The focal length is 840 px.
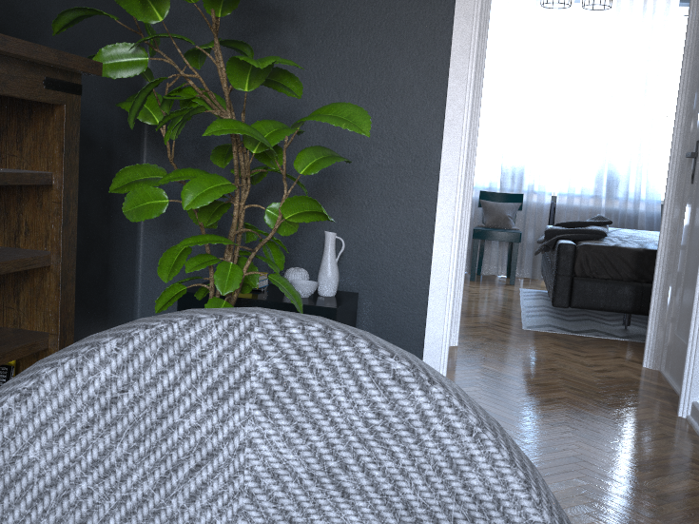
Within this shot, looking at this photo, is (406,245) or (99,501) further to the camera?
(406,245)

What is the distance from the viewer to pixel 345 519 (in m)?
0.58

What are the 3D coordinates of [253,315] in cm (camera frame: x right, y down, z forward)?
(-7, 4, 61)

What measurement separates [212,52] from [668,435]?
8.12 ft

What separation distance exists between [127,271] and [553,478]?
2.12 m

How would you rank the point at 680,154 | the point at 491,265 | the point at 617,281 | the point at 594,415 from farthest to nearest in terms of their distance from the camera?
the point at 491,265
the point at 617,281
the point at 680,154
the point at 594,415

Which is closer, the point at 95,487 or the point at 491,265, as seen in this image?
the point at 95,487

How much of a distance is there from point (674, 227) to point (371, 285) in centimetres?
168

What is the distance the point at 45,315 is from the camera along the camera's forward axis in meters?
2.49

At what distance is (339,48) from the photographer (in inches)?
144

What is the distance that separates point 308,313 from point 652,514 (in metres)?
1.41

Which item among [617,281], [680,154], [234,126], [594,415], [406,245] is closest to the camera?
[234,126]

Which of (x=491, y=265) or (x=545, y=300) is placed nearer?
(x=545, y=300)

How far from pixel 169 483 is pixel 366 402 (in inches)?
5.8

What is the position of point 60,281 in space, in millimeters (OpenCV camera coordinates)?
(-833, 55, 2406)

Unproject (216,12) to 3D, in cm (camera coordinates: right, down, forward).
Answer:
(-41, -77, 262)

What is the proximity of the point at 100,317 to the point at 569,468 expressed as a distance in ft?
6.62

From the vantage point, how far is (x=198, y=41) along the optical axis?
3.76 meters

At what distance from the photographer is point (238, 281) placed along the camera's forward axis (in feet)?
8.47

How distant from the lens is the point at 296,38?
3.68m

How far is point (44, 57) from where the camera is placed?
215cm

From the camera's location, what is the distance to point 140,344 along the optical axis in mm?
580

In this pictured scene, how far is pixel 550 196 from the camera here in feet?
26.2
